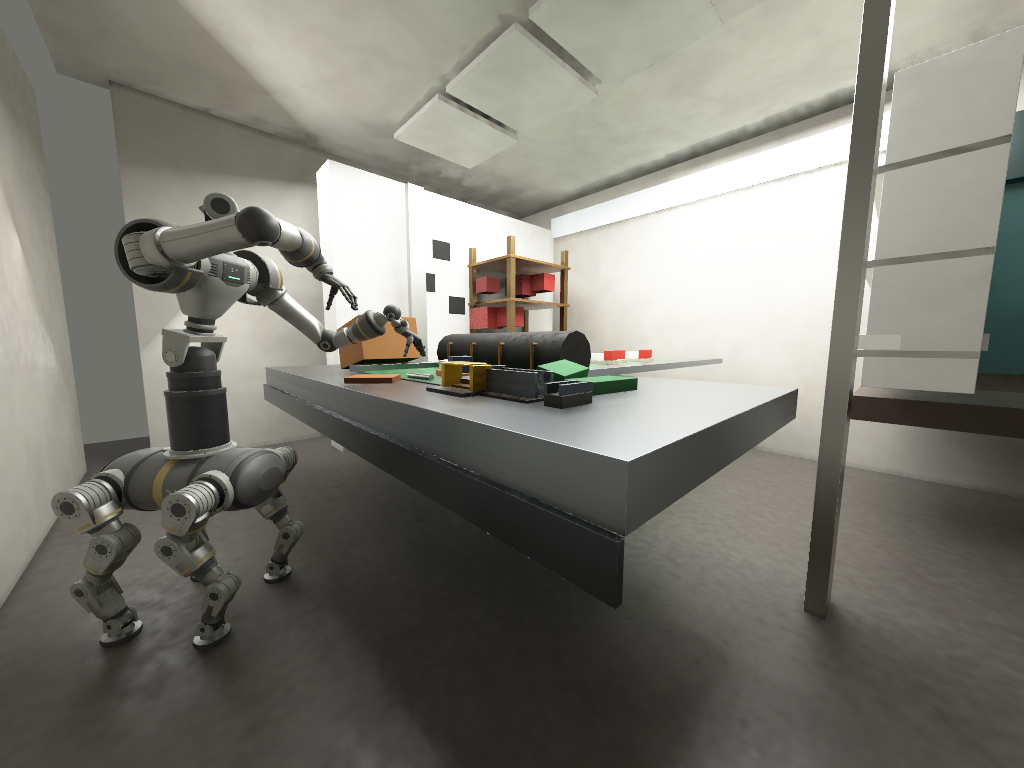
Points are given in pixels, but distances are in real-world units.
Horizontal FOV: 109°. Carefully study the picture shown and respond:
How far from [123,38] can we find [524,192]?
3381 millimetres

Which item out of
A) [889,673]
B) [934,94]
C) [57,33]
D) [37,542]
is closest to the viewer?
[889,673]

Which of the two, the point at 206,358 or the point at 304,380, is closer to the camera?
the point at 206,358

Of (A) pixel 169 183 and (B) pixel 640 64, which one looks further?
(A) pixel 169 183

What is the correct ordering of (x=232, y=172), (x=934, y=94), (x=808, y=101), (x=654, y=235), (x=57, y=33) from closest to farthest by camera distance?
(x=934, y=94) < (x=57, y=33) < (x=808, y=101) < (x=232, y=172) < (x=654, y=235)

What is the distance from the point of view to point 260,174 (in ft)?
10.450

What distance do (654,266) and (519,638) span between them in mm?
3661

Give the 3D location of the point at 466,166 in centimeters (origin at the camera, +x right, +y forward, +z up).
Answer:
(-44.9, 359.7, 214.7)

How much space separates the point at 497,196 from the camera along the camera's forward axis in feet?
15.046

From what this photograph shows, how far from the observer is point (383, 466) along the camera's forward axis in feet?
3.778

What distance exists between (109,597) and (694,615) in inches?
76.23

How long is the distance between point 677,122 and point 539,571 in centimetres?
356.0

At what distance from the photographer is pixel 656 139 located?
329.3 centimetres

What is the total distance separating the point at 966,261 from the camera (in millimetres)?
1261

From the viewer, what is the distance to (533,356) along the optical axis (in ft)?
6.065

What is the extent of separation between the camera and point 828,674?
105.8cm

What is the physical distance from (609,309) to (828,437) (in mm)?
3211

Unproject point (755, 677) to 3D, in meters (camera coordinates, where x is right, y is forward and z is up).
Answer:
(0.700, 1.048, -0.844)

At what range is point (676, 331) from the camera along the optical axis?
3.713m

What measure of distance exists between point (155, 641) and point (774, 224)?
441.0cm

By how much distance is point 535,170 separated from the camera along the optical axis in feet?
12.765

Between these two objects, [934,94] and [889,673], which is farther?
[934,94]

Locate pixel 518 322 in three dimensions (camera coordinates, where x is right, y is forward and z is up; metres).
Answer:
(0.067, 3.771, 0.636)
